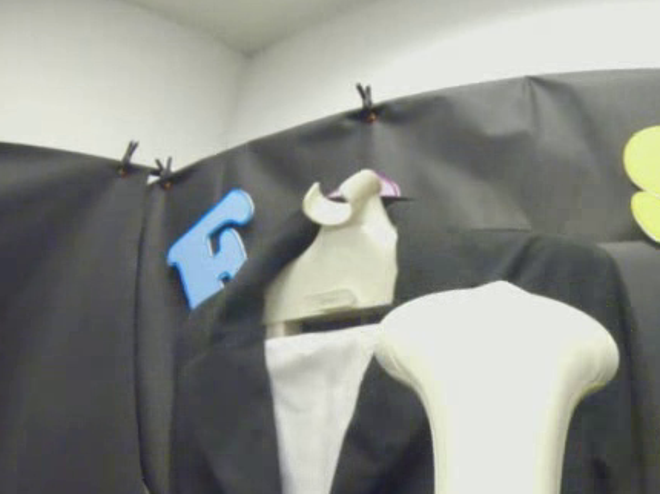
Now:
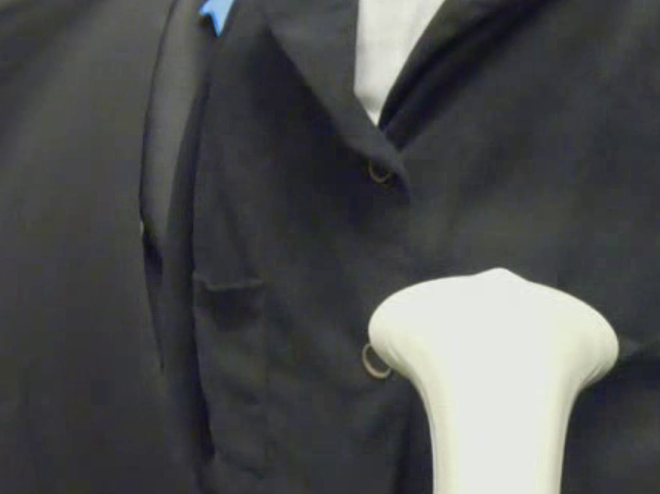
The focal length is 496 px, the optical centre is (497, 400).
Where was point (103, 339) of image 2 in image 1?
out of view
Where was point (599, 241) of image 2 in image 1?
out of view
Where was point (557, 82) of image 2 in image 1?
out of view
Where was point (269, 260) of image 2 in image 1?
out of view
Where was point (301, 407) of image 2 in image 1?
out of view
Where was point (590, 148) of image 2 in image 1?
out of view
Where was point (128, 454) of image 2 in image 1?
out of view
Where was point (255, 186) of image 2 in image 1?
out of view
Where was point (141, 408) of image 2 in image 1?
out of view
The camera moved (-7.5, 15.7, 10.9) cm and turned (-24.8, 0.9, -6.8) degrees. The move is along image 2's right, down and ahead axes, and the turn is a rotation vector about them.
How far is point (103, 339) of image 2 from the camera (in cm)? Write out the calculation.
In image 1: out of view, so can't triangulate
Depth ≈ 71.5 cm
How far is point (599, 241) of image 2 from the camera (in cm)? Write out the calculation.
In image 1: out of view, so can't triangulate
Depth ≈ 23.7 cm
